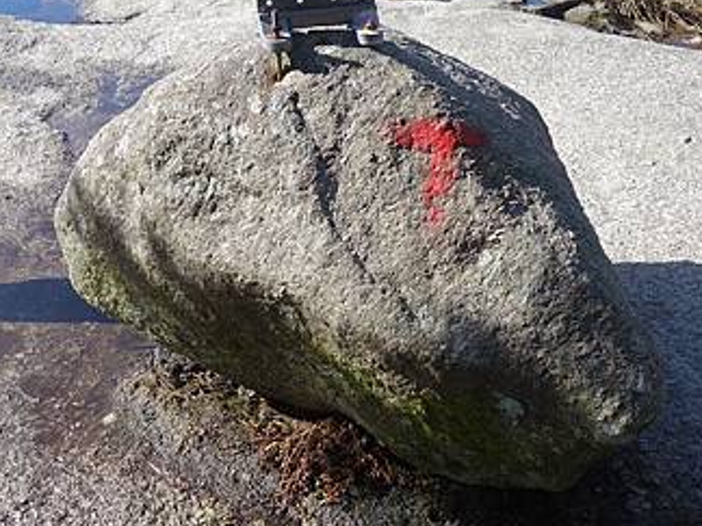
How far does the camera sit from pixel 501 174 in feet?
8.14

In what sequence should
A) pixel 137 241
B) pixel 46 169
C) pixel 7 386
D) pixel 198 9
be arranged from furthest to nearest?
pixel 198 9 → pixel 46 169 → pixel 7 386 → pixel 137 241

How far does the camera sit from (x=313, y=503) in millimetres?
2744

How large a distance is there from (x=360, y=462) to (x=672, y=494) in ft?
2.54

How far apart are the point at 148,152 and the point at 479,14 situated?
12.6 feet

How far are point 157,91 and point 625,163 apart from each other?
7.34ft

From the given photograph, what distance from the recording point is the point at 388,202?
8.12ft

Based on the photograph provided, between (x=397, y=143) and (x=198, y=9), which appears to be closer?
(x=397, y=143)

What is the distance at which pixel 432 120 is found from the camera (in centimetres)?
253

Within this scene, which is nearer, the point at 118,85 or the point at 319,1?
the point at 319,1

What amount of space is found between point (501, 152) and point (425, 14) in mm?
3871

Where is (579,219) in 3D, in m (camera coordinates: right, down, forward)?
(0.51, -0.10, 2.51)

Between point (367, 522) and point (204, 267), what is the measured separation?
0.72 metres

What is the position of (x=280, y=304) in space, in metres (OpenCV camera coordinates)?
(-0.16, 0.09, 2.54)

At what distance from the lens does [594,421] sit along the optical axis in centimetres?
226

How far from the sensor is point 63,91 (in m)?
5.41

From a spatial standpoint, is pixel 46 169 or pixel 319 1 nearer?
pixel 319 1

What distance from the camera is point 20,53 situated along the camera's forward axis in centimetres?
587

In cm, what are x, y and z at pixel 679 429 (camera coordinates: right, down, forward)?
(87, 44, 295)

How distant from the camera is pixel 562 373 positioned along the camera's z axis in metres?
2.26

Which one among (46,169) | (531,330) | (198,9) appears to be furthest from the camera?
(198,9)

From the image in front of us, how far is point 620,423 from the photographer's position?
225 cm

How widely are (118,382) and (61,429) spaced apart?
0.78 ft
